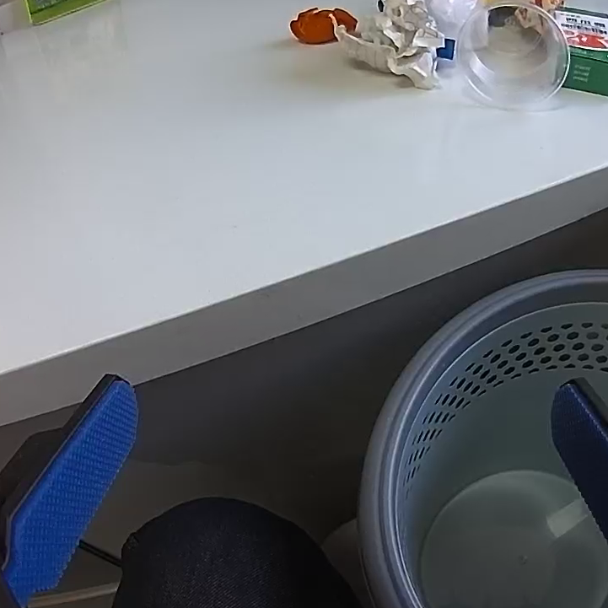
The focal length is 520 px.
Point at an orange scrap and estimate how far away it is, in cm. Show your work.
Position in the image: (316, 26)
Opposite edges: (289, 26), (357, 26)
Size in pixels = 357 - 289 = 68 px
Actual size ≈ 5.3 cm
Depth = focal length × actual size / size in pixels = 520 × 5.3 / 68 = 40.5 cm
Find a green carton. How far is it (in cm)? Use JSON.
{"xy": [594, 60], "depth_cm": 30.7}
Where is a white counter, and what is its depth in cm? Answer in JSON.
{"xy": [177, 178], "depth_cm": 27.2}
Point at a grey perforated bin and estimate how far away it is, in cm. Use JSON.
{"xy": [500, 438], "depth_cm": 38.4}
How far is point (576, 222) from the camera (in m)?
0.306
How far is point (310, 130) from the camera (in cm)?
29.8
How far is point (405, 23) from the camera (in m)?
0.313
